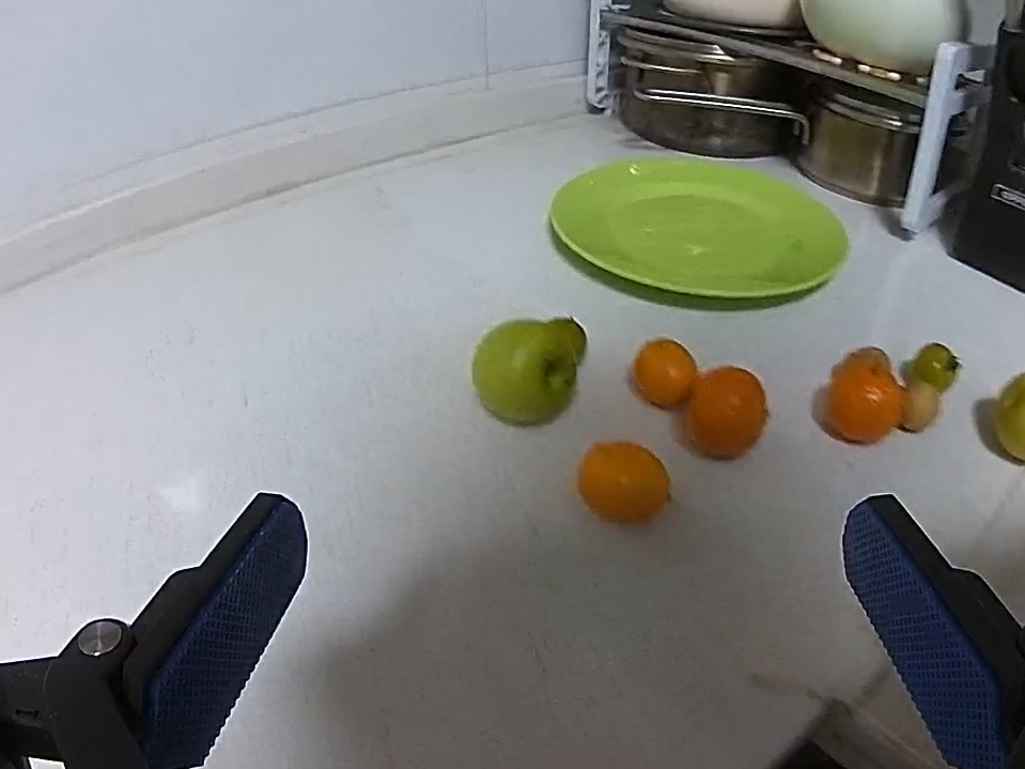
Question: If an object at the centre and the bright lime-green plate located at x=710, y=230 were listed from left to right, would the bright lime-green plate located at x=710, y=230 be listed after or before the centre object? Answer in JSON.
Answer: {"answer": "after"}

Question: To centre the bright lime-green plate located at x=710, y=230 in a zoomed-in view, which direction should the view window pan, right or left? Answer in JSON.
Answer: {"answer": "right"}

